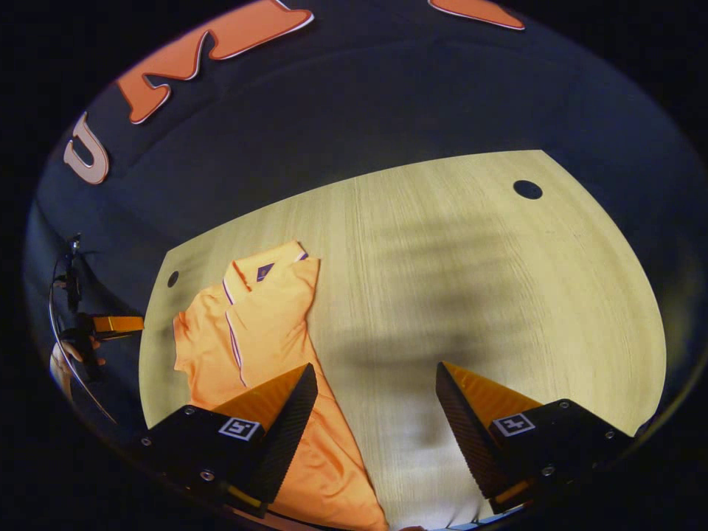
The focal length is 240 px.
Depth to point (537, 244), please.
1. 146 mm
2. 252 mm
2
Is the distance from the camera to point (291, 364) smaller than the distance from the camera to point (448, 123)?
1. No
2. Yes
2
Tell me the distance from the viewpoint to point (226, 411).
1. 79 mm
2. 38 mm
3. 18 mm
1
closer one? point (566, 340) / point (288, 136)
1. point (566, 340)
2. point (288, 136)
1
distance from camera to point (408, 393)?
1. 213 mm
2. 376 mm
1
